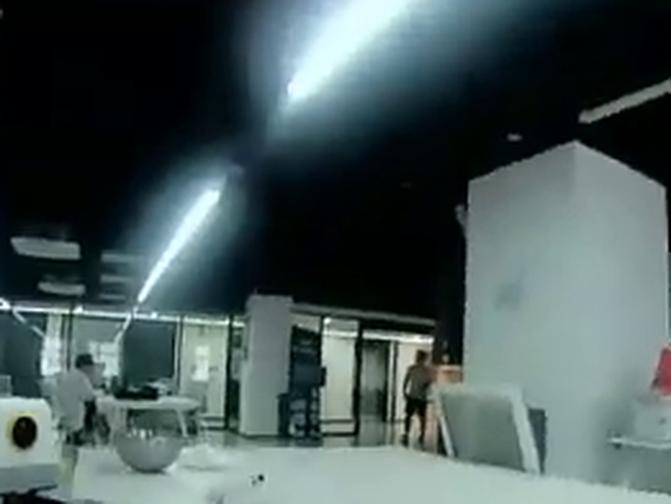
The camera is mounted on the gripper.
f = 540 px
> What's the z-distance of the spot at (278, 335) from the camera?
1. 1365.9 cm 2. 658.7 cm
2
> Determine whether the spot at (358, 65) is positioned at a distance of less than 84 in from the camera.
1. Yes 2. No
2
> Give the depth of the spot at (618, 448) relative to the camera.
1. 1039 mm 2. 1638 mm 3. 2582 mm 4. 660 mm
3
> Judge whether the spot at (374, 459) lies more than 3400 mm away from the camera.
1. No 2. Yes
1
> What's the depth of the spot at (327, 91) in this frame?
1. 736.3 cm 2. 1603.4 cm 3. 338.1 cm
3
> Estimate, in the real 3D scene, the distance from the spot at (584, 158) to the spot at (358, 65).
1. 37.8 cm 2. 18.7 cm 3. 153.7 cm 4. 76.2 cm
3
